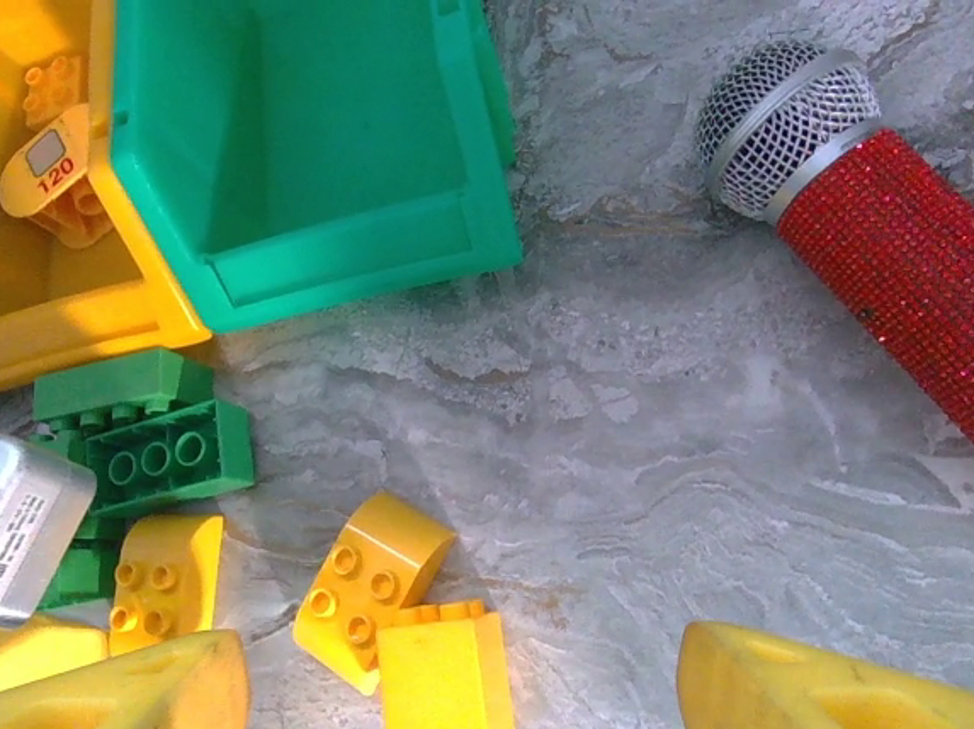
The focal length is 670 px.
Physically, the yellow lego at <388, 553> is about 2.4 inches in length.
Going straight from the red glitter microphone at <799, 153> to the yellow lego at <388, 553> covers 6.7 inches.
